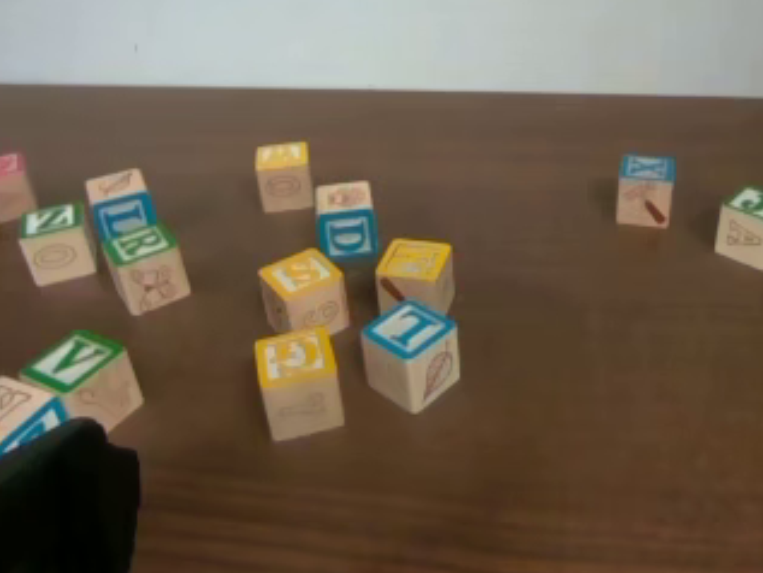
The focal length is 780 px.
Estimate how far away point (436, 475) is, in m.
0.30
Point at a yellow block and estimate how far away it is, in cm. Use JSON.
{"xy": [297, 357], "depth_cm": 31.9}
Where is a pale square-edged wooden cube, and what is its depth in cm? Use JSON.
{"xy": [8, 415], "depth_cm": 29.4}
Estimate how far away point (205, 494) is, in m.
0.30
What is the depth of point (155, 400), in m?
0.34
